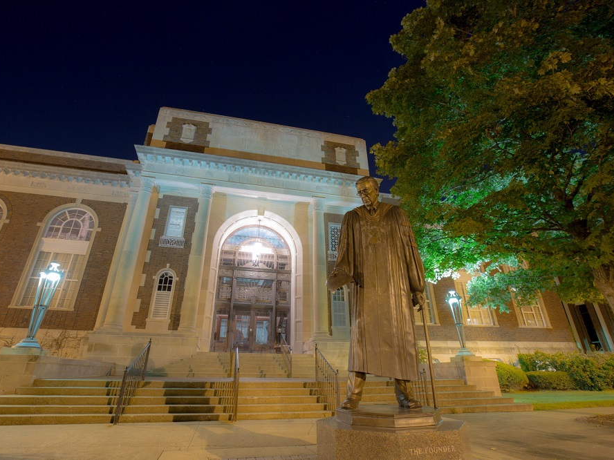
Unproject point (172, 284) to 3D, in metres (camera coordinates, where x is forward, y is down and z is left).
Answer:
(15.21, 2.61, 6.49)

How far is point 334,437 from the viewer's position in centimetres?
272

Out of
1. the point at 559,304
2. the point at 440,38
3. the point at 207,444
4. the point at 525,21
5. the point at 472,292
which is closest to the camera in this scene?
the point at 207,444

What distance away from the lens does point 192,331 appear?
46.3ft

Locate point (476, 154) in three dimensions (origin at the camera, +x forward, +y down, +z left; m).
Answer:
(8.42, -1.99, -4.44)

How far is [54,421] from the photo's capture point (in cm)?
664

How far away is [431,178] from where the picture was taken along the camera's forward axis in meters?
9.69

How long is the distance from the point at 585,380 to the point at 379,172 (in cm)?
1534

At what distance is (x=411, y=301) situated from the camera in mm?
3478

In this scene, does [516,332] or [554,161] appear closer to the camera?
[554,161]

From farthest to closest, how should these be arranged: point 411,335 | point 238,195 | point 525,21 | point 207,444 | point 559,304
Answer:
point 559,304
point 238,195
point 525,21
point 207,444
point 411,335

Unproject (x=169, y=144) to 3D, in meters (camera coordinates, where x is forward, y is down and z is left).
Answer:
(18.15, -4.92, 7.95)

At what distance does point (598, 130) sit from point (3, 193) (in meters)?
24.8

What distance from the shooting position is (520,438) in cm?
526

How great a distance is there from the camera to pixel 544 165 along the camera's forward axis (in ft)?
23.5

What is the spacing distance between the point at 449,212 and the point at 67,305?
57.3 feet

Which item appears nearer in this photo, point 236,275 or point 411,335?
point 411,335

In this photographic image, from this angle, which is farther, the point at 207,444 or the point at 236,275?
the point at 236,275

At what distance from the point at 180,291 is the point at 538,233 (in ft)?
47.8

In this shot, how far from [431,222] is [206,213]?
11.5 m

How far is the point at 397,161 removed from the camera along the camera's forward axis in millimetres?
10085

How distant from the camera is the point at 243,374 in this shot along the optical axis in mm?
12596

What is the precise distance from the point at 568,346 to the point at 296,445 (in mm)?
23561
